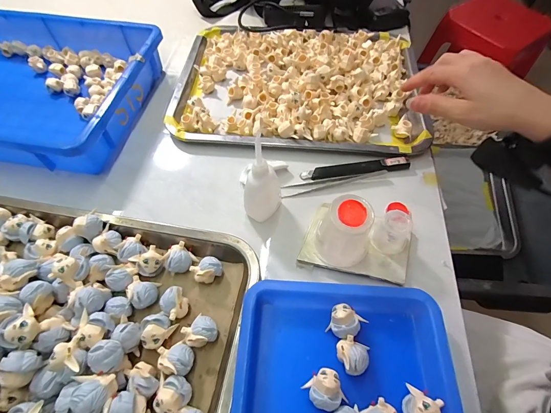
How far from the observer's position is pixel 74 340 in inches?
9.15

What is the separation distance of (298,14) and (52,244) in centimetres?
47.4

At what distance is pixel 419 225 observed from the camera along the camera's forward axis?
0.337 metres

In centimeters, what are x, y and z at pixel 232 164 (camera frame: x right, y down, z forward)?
(-5.4, -5.3, 38.2)

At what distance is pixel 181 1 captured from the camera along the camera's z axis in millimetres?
565

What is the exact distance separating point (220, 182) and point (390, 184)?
8.16 inches

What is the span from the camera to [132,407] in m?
0.212

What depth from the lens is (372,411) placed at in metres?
0.233

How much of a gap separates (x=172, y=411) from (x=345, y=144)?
32.4 cm

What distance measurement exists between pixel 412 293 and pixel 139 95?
0.423m

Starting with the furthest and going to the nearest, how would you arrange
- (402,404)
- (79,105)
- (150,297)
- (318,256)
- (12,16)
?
(12,16)
(79,105)
(318,256)
(150,297)
(402,404)

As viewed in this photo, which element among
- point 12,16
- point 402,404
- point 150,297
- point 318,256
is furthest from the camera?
point 12,16

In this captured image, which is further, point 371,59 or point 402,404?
point 371,59

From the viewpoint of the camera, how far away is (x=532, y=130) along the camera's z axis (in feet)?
0.904

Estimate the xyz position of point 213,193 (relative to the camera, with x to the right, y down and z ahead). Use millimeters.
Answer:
(-75, -16, 360)

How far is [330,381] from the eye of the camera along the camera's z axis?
0.778 ft

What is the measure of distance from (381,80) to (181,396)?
456mm

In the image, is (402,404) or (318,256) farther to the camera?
(318,256)

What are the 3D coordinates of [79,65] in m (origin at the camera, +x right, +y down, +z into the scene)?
(-0.300, -0.217, 0.461)

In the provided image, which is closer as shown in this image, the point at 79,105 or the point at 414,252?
the point at 414,252

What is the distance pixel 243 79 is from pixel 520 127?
1.095 ft

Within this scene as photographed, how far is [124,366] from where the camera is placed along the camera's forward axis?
9.64 inches

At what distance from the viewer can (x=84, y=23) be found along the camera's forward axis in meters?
0.445
